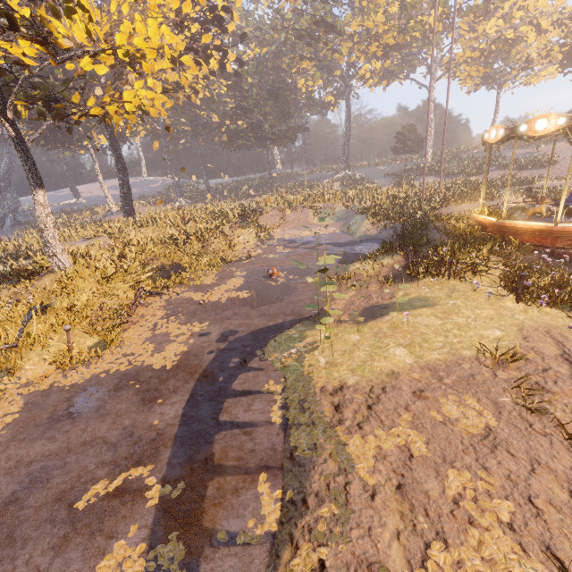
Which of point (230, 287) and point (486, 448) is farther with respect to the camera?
point (230, 287)

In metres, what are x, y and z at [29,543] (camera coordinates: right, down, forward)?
(-3.59, 3.60, 3.99)

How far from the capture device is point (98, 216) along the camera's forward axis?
4750cm

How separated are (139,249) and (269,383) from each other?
41.5 feet

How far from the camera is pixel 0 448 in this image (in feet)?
18.5

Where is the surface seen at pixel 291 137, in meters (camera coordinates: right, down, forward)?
(0.91, -23.20, 44.59)

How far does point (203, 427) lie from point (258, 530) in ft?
7.27

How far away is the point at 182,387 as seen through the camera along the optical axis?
22.4 feet

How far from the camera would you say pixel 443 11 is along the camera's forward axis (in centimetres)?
3275

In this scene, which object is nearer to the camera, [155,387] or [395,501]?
[395,501]

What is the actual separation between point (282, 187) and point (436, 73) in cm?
2697

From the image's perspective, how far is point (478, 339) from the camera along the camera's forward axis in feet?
21.7

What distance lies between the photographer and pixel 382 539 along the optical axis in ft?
10.7

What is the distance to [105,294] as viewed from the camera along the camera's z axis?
11227mm

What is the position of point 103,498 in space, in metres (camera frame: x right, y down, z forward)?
(-2.87, 3.33, 4.49)

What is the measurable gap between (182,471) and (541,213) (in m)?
16.2

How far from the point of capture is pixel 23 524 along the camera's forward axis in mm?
4246

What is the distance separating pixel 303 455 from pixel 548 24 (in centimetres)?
5641

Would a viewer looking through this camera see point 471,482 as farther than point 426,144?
No

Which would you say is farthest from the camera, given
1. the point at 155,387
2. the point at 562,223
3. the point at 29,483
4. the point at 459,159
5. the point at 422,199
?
the point at 459,159

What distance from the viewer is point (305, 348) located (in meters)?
7.59

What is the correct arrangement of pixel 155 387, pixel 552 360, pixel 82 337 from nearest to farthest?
1. pixel 552 360
2. pixel 155 387
3. pixel 82 337

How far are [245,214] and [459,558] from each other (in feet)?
77.1
